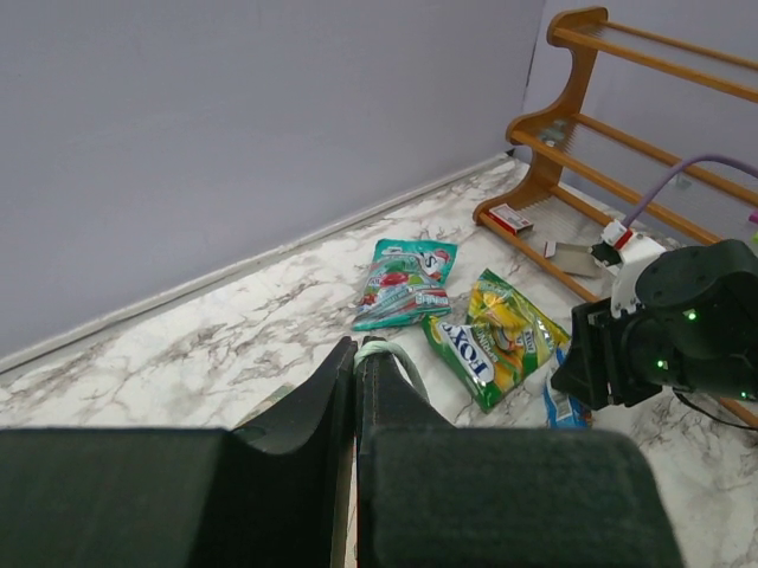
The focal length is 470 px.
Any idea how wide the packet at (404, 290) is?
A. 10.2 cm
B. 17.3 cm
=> A.
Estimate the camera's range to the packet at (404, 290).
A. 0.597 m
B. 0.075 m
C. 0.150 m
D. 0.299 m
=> A.
